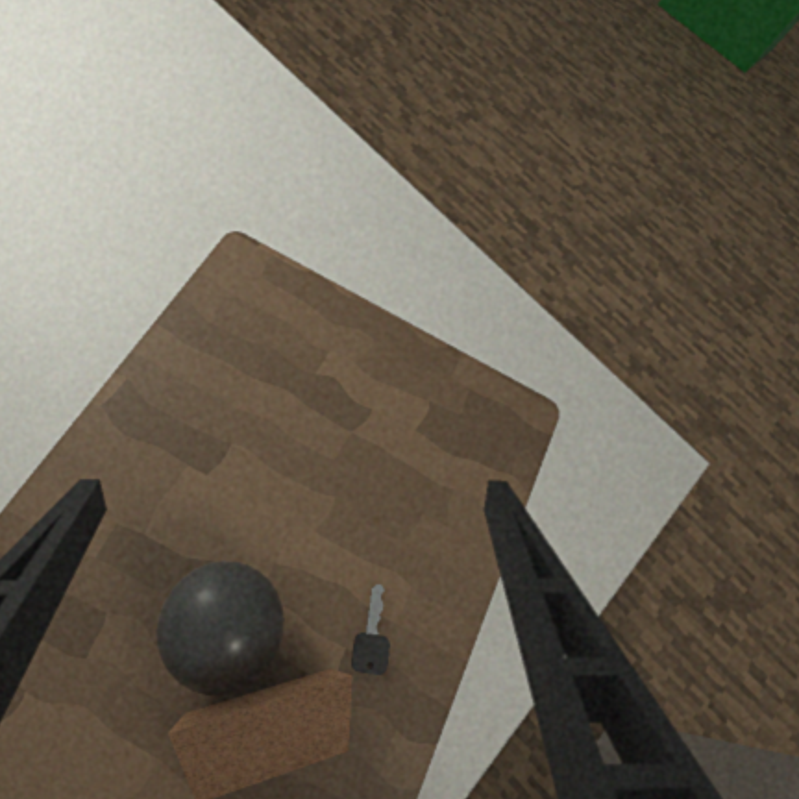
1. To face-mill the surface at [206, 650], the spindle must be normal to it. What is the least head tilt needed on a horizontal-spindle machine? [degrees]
67
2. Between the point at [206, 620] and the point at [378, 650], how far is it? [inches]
4.6
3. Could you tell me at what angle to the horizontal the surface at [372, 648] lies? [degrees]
0
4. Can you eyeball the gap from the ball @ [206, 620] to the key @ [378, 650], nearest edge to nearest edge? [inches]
2.0
